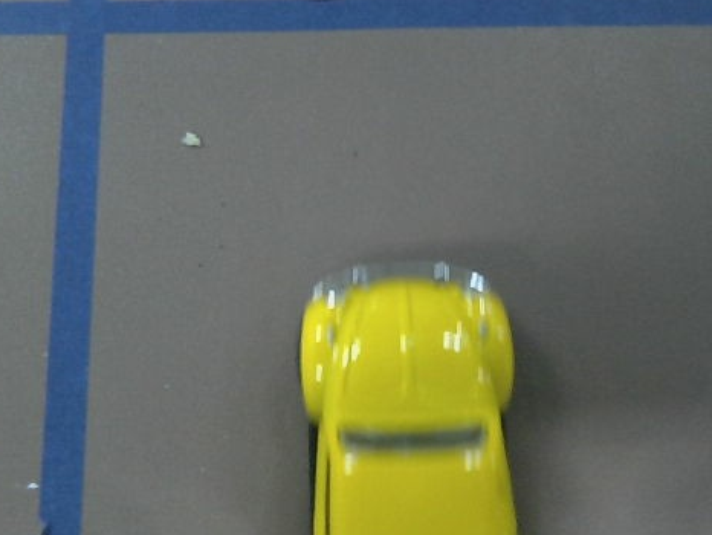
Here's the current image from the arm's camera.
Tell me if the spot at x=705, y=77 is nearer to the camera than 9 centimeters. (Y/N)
N.
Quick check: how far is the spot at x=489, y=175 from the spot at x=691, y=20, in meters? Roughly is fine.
About 0.08 meters.
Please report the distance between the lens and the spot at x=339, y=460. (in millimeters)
About 137 millimeters.
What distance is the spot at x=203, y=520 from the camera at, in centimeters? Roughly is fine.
About 17 centimeters.
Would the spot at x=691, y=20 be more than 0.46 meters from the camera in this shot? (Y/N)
N.
